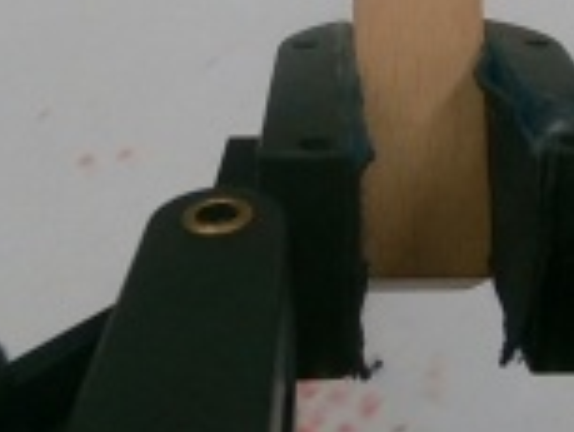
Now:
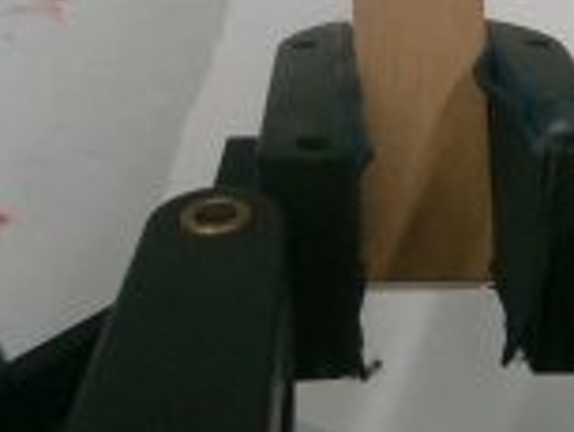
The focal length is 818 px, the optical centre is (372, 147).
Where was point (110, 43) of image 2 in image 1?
out of view
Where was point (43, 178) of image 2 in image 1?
out of view
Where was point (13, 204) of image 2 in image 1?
out of view
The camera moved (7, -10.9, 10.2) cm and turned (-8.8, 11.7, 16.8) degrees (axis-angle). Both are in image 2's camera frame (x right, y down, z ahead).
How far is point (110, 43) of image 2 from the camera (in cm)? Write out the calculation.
In image 1: out of view, so can't triangulate
Estimated depth ≈ 15.9 cm
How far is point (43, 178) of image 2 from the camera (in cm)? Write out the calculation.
In image 1: out of view, so can't triangulate
Estimated depth ≈ 15.0 cm
